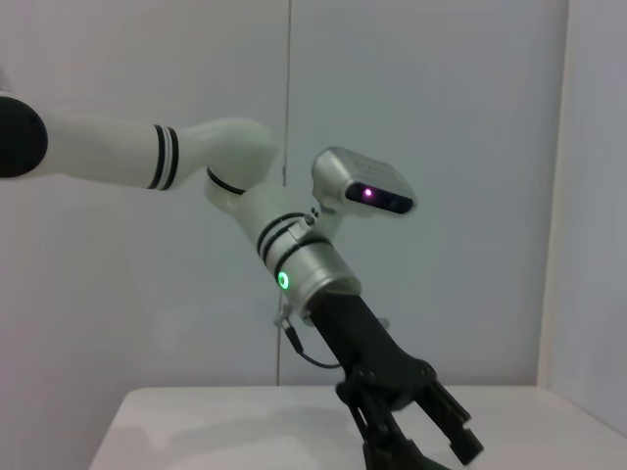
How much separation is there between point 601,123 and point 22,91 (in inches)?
25.85

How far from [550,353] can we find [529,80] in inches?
13.89

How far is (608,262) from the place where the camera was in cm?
68.2

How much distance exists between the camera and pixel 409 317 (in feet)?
2.54

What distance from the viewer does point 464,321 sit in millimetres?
785

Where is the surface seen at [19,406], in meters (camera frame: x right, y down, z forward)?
(-0.359, 0.204, 0.714)

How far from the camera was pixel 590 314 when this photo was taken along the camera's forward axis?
0.71 meters

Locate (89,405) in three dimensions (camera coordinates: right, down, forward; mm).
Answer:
(-281, 206, 729)

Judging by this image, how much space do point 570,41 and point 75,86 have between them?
1.942 feet

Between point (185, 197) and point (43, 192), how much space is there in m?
0.16

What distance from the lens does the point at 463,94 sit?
2.415 feet

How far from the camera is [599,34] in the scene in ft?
2.27

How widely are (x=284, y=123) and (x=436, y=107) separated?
18.9 cm

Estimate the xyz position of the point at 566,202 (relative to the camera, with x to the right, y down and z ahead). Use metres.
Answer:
(0.309, -0.043, 0.748)

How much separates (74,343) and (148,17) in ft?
1.28

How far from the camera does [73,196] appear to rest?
68.9cm

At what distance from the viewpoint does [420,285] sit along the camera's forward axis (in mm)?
768

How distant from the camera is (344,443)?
617 mm
